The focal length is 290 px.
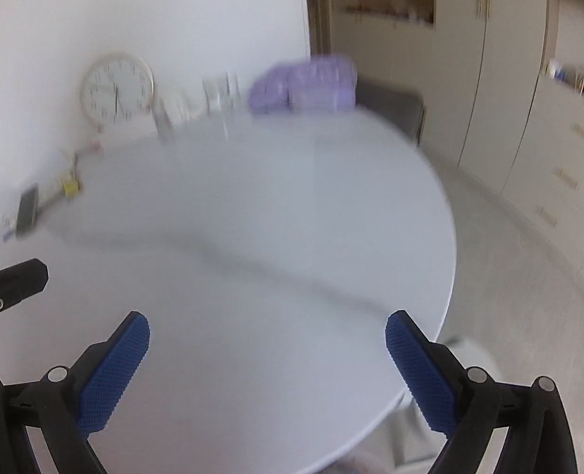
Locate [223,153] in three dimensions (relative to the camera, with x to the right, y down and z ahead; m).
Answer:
(-0.166, -0.204, 0.673)

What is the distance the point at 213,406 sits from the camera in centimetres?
29.2

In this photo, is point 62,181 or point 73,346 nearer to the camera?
point 73,346

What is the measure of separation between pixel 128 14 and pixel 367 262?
94.6 centimetres

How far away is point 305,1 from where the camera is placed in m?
0.829

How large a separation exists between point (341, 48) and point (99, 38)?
2.405 metres

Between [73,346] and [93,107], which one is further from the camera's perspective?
[93,107]

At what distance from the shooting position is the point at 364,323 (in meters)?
0.364

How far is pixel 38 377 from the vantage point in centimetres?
28.4

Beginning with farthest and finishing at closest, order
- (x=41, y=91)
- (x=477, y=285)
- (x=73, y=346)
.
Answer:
1. (x=477, y=285)
2. (x=41, y=91)
3. (x=73, y=346)

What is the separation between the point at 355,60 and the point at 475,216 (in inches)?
69.14

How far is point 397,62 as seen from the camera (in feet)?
6.175

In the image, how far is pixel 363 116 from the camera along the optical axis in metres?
0.787

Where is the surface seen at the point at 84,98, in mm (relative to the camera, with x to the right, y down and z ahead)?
(-650, -444, 665)

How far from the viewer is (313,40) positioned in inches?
95.45

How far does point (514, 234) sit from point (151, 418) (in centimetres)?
197.0

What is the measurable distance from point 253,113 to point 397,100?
44.2cm

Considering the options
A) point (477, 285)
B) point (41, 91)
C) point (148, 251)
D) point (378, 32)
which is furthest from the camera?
point (378, 32)

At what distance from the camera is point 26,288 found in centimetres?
9.4

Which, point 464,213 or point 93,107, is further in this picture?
point 464,213

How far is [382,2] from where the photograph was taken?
5.921 ft

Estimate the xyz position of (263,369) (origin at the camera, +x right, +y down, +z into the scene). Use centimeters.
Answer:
(-3.2, 16.3, 32.7)

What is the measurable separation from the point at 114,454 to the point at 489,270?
5.387ft
